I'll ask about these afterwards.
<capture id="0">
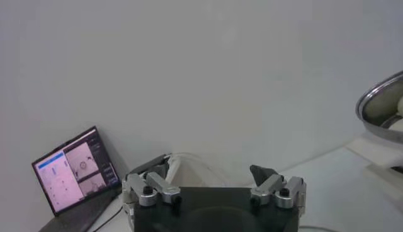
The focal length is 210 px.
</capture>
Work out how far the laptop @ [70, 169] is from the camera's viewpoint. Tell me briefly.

The depth is 31.8 in.

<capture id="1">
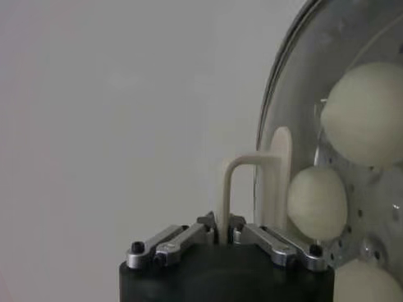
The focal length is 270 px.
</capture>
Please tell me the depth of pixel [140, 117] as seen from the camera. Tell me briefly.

Roughly 19.5 in from the viewpoint.

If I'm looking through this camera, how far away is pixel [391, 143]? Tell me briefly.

I'd estimate 7.2 in.

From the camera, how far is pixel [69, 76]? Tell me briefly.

Estimated at 18.7 in.

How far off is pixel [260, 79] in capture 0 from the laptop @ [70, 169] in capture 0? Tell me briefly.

It comes to 30.9 in.

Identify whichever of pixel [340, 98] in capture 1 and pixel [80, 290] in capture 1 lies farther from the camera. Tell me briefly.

Pixel [80, 290] in capture 1, I'd say.

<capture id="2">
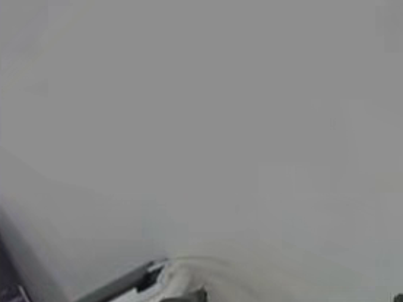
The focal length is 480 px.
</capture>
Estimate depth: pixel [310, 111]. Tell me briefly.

About 25.6 in.

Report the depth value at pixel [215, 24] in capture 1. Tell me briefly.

19.2 in, roughly.

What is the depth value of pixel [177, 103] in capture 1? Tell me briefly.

Estimated at 19.6 in.

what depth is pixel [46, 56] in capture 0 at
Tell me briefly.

The depth is 29.3 in.

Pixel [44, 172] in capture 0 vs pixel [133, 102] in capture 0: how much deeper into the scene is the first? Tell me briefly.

Approximately 4.4 in.

